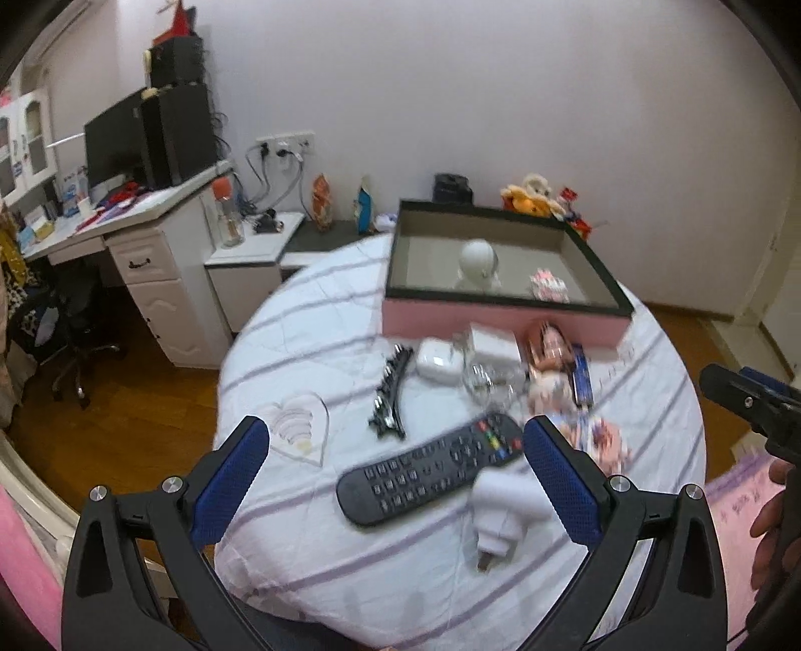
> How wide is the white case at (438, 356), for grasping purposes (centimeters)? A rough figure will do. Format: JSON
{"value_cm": 4}
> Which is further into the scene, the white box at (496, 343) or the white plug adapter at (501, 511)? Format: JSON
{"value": "white box"}
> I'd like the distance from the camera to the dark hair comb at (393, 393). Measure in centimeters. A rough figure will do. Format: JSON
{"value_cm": 25}
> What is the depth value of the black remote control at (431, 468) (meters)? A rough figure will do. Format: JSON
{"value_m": 0.20}
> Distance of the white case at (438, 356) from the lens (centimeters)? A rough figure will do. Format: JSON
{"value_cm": 27}
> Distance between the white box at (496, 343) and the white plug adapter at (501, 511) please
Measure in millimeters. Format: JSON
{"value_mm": 159}
